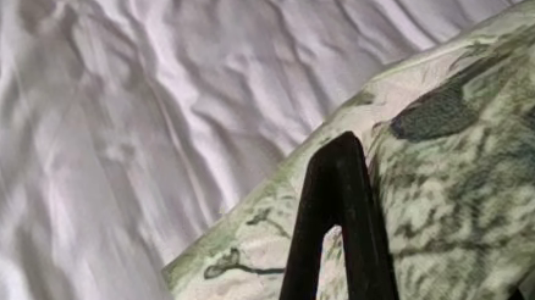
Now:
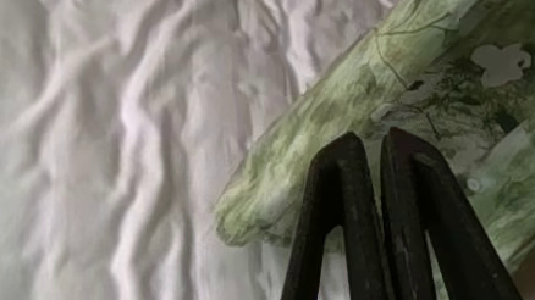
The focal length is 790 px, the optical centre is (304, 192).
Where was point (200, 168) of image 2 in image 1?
[90, 288]
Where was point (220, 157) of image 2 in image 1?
[110, 262]
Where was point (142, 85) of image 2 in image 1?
out of view
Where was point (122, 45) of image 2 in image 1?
out of view
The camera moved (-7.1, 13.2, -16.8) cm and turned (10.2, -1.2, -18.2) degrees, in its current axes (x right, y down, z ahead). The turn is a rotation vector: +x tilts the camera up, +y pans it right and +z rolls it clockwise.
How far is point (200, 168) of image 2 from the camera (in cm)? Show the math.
Same point in image 1: (90, 288)
Lens distortion: small
Corrected for the turn = (90, 288) rotated by (-10.2, 1.2, 18.2) degrees = (59, 360)
Disparity in y = 360 − 168 = 192 px
Pixels from centre = 360 − 192 = 168 px
Depth = (focal length × move down − pixels from centre × move ahead) ÷ disparity = (790 × 13.2 − 168 × (-16.8)) ÷ 192 = (10428 − (-2822.4)) ÷ 192 = 13250.4 ÷ 192 = 69.0 cm
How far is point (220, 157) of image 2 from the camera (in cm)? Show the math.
Same point in image 1: (110, 262)
Lens distortion: small
Corrected for the turn = (110, 262) rotated by (-10.2, 1.2, 18.2) degrees = (88, 340)
Disparity in y = 340 − 157 = 183 px
Pixels from centre = 340 − 192 = 148 px
Depth = (focal length × move down − pixels from centre × move ahead) ÷ disparity = (790 × 13.2 − 148 × (-16.8)) ÷ 183 = (10428 − (-2486.4)) ÷ 183 = 12914.4 ÷ 183 = 70.6 cm
